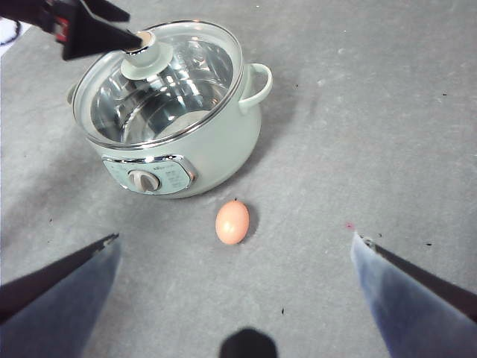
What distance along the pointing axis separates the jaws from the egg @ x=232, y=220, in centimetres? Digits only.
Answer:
25.4
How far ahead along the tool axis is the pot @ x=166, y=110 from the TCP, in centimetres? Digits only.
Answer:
42.2
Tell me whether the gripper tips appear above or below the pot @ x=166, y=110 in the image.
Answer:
Below
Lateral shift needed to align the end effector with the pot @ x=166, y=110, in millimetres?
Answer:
left 123
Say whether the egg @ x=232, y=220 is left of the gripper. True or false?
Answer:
True
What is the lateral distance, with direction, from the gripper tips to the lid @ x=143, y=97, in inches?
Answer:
left 6.0
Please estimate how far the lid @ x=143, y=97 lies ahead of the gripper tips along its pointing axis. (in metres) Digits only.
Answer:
0.407
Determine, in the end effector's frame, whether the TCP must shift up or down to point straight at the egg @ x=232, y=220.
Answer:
down
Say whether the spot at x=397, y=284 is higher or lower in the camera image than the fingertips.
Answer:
Lower
